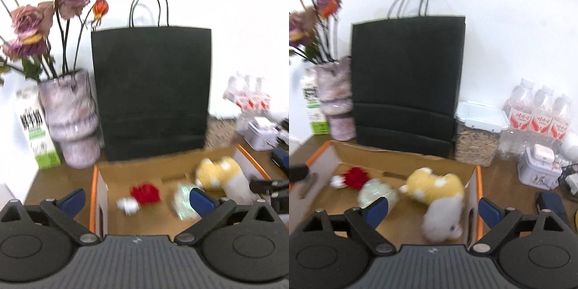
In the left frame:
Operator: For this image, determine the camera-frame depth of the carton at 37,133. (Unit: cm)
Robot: ~37 cm.
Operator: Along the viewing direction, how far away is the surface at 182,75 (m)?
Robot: ~0.33 m.
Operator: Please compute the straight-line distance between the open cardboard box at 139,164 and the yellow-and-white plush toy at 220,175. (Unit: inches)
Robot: ~7 in.
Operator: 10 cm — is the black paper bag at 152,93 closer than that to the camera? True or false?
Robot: False.
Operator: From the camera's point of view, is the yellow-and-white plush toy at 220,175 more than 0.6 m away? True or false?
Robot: False.
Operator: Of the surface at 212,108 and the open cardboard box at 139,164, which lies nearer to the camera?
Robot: The open cardboard box at 139,164.
